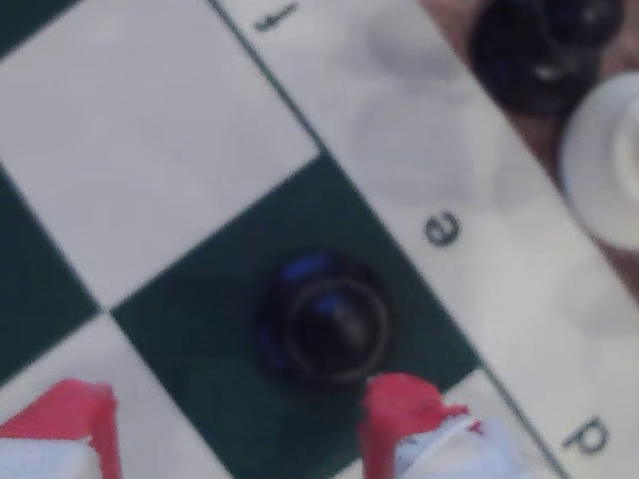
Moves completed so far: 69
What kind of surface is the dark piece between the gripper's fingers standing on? A green and white chessboard
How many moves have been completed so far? 69 moves have been completed so far.
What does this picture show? A gripper with red-tipped fingers is positioned over a dark chess piece on a green and white board.
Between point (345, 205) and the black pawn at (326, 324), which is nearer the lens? the black pawn at (326, 324)
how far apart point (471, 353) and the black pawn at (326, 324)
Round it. 4 cm
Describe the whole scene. A close, blurry view from above shows part of a green and white chessboard with letters along its border. A dark, round chess piece stands on a green square near the edge, with two red gripper fingertips at the bottom of the view. Beyond the board, a dark piece and a white piece sit at the upper right.
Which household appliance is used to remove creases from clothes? An iron
